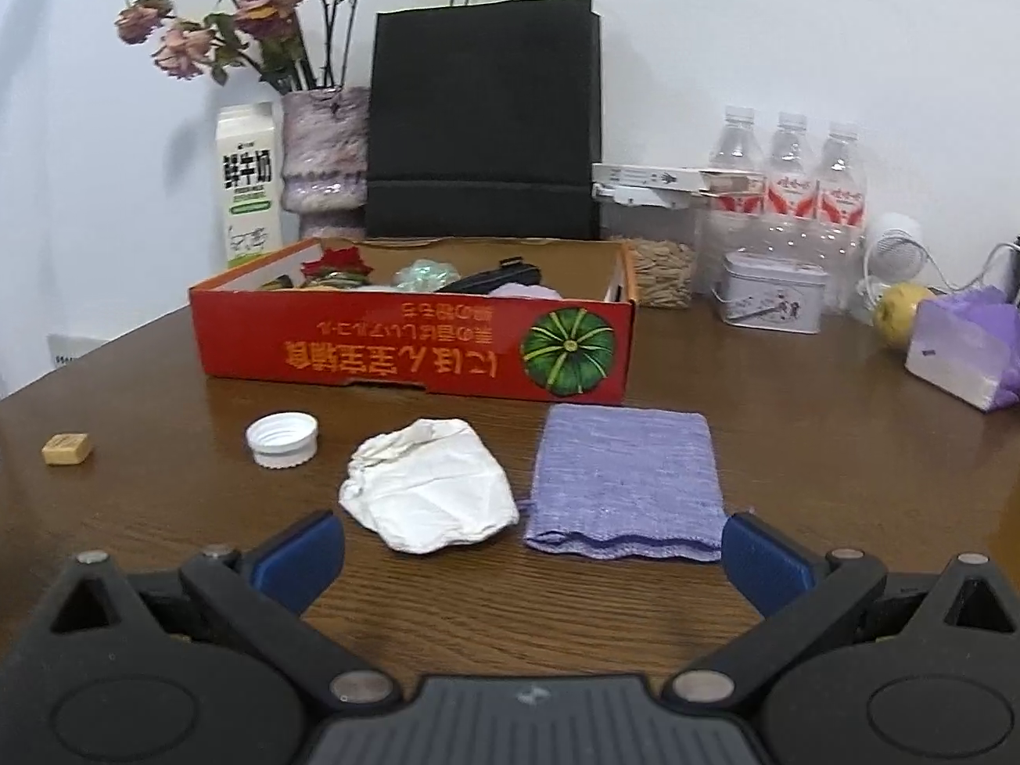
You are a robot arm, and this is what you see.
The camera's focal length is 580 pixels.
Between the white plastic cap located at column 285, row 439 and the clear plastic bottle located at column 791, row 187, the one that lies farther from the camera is the clear plastic bottle.
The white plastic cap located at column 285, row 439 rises 1.7 centimetres from the table.
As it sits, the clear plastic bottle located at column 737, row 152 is 21.1 centimetres tall.
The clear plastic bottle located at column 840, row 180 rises 21.1 centimetres from the table.
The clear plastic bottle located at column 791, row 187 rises 21.4 centimetres from the table.
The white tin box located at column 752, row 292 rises 5.9 centimetres from the table.
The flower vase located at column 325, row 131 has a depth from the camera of 57.6 centimetres.
